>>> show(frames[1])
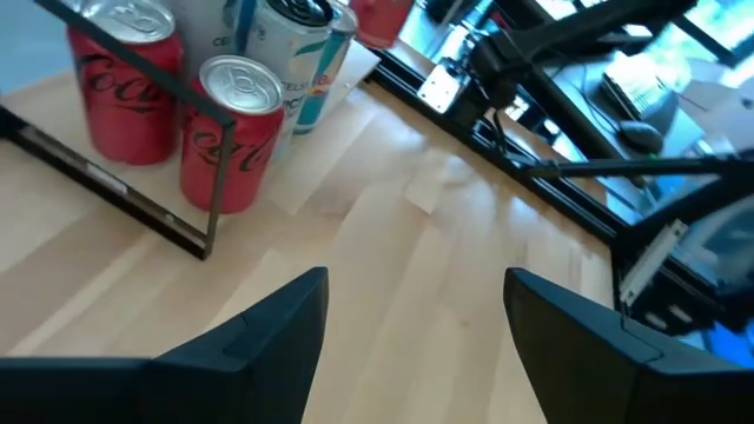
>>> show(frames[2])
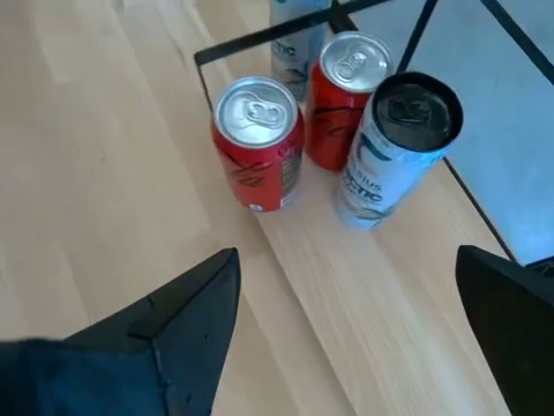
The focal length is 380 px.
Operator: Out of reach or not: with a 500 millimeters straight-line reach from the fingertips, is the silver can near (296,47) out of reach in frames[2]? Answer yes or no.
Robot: No.
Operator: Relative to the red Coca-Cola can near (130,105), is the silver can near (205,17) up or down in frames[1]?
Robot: Up.
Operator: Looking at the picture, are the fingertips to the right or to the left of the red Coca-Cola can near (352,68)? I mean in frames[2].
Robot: Left.
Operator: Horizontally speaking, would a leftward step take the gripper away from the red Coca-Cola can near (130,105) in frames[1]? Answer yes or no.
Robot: No.
